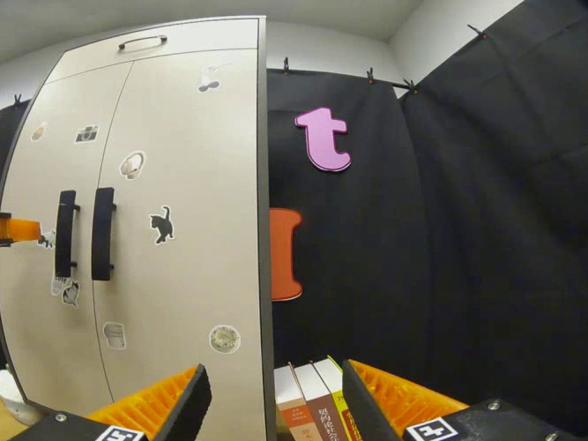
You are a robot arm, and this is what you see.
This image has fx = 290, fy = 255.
The estimated distance from the shoe cabinet at [182, 263] to the spot at [101, 291] is 0.145 meters.
Out of the spot at [481, 218] and the shoe cabinet at [182, 263], the one further from the camera is the spot at [481, 218].
As the crow flies, the spot at [481, 218] to the spot at [306, 223] is 0.574 meters.
A string stretched from the spot at [308, 234] to the spot at [179, 295] would measure 0.609 meters.
Measured point to point, the spot at [316, 32] and the spot at [330, 330] are 2.025 meters apart.
The spot at [179, 295] appears at a camera distance of 0.353 meters.
